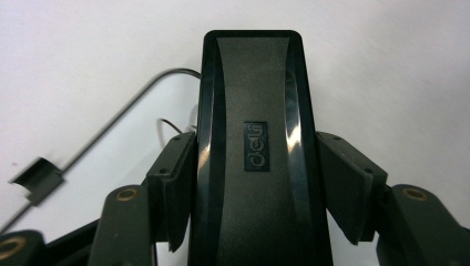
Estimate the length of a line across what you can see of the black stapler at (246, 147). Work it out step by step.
Physical size ≈ 4.2 cm
Edges: (198, 147), (317, 147)
Size in pixels = 317 − 198 = 119 px
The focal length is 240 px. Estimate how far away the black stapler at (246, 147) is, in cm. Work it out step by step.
Depth = focal length × physical size / size in pixels = 240 × 4.2 / 119 = 8.5 cm
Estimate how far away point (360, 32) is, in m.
0.166
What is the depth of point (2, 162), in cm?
12.9
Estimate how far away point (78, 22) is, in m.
0.170
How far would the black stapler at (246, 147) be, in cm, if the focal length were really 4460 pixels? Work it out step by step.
Depth = focal length × physical size / size in pixels = 4460 × 4.2 / 119 = 157.4 cm
